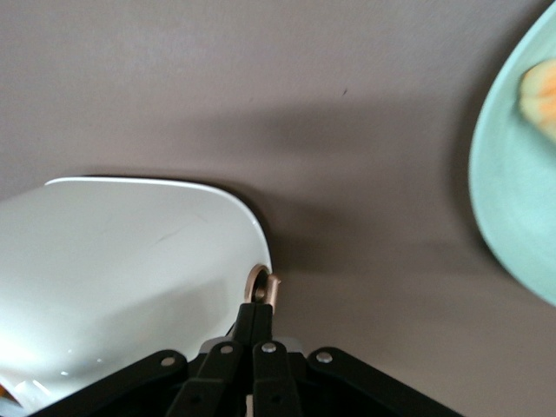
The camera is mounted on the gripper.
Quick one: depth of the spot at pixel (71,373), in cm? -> 12.5
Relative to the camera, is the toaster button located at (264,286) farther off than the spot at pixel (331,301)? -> No
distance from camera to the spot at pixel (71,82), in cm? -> 26.3
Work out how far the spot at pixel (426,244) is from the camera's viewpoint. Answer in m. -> 0.222
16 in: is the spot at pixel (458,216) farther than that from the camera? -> No
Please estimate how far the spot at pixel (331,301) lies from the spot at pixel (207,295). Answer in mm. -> 122
